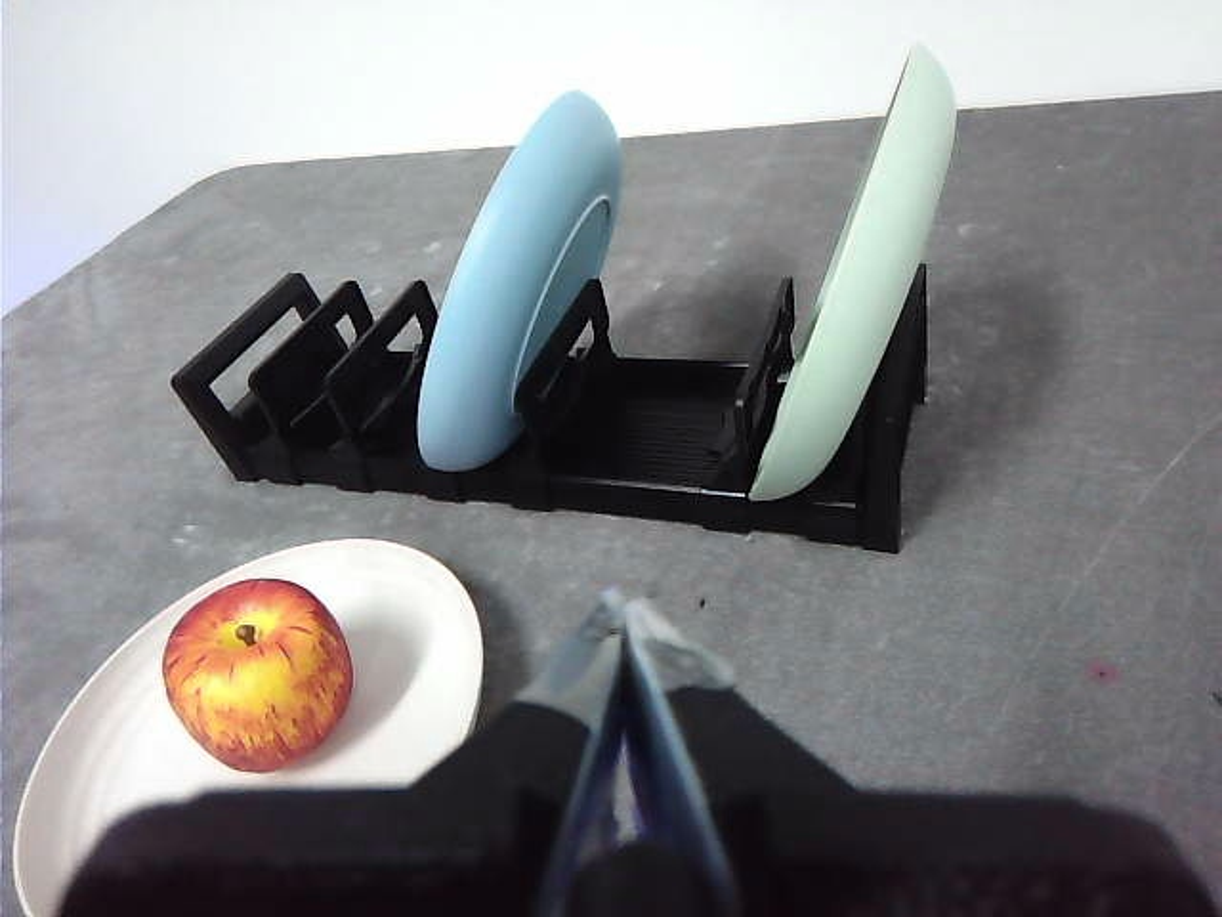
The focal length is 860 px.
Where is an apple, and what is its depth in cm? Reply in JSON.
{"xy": [256, 663], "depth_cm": 33.2}
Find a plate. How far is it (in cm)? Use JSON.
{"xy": [117, 755], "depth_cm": 38.2}
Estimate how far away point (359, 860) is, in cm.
5.3
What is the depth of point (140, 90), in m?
0.960
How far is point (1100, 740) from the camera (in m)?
0.306
